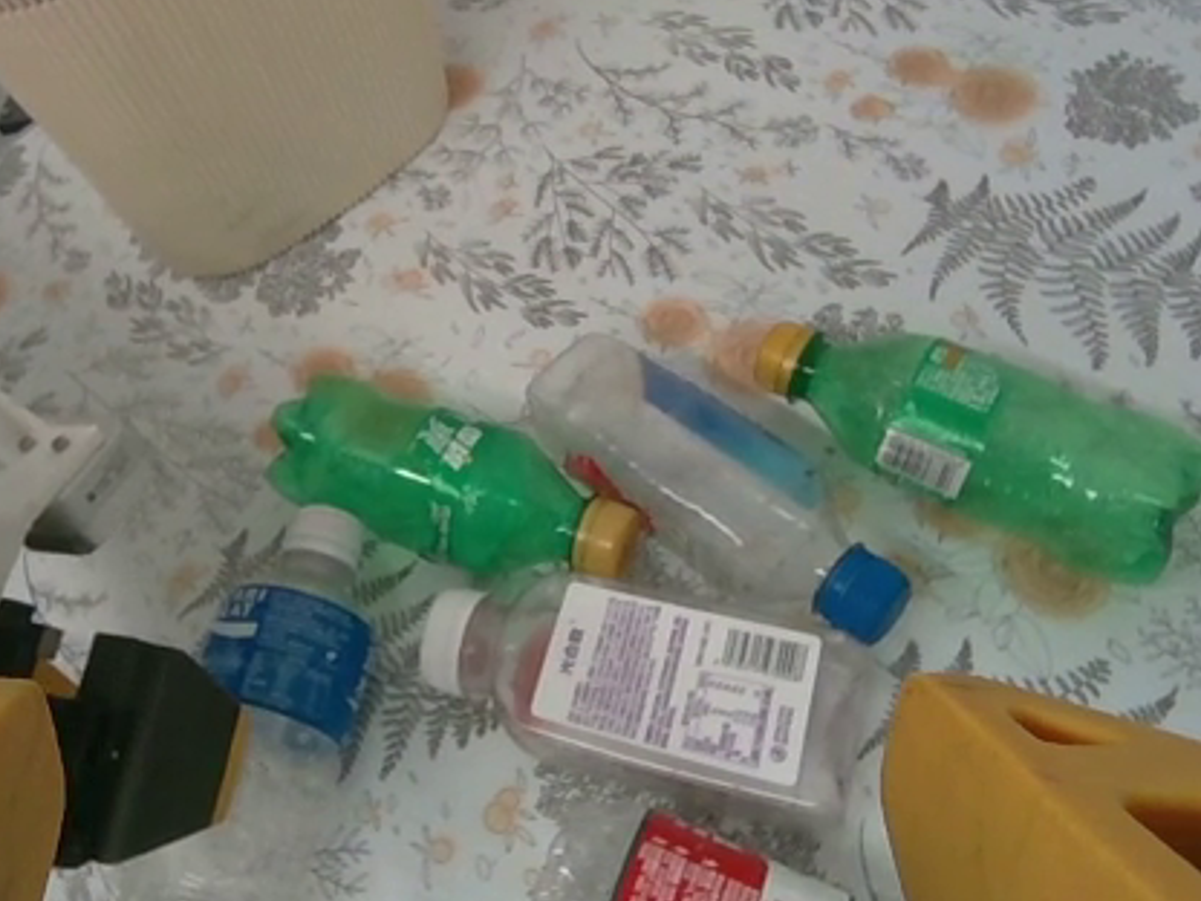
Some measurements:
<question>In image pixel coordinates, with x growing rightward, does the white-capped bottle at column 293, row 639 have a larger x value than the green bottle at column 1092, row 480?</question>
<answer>No</answer>
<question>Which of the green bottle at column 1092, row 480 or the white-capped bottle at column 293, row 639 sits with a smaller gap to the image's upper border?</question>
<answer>The green bottle</answer>
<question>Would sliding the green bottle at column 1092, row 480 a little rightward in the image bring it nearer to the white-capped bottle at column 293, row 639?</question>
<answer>No</answer>
